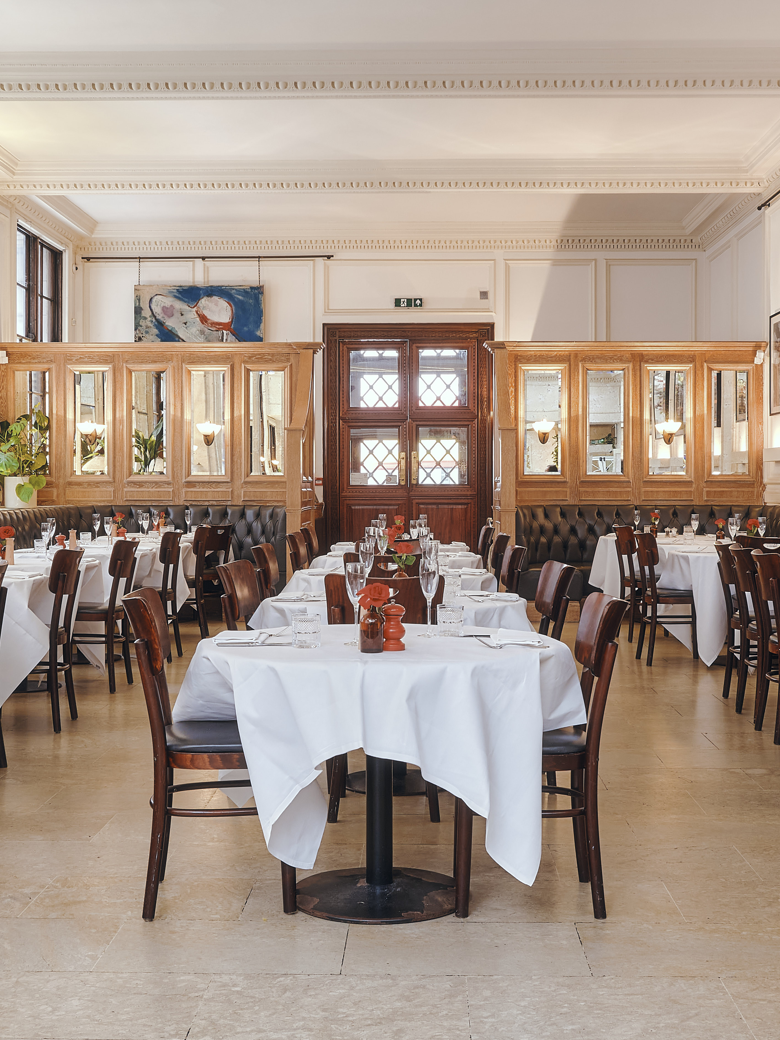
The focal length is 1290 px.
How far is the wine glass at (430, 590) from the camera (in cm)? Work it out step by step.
Endpoints: (430, 552), (430, 625)
True span ≈ 22.9 cm
Span in the image = 625 − 552 = 73 px
Distance from the camera = focal length × true span / span in the image = 1290 × 22.9 / 73 = 404.7 cm
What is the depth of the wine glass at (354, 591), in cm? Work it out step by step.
Endpoints: (355, 553), (355, 622)
True span ≈ 19.8 cm
Span in the image = 622 − 553 = 69 px
Distance from the camera = focal length × true span / span in the image = 1290 × 19.8 / 69 = 370.2 cm
